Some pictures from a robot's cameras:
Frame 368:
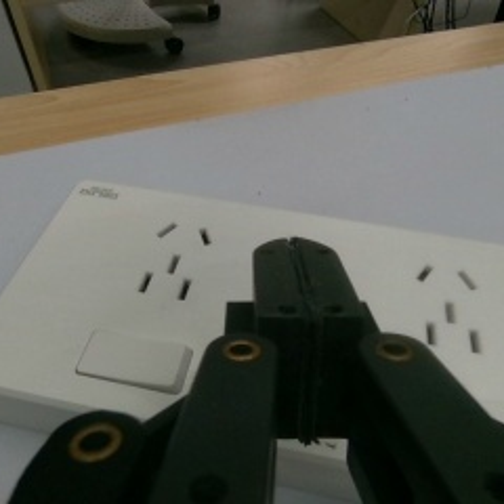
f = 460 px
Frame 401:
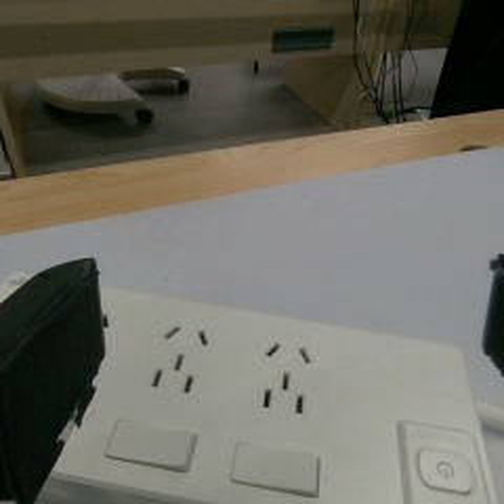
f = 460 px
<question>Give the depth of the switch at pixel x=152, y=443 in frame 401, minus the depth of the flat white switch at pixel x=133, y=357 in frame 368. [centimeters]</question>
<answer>3.4</answer>
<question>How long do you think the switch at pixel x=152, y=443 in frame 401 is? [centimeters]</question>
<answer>2.9</answer>
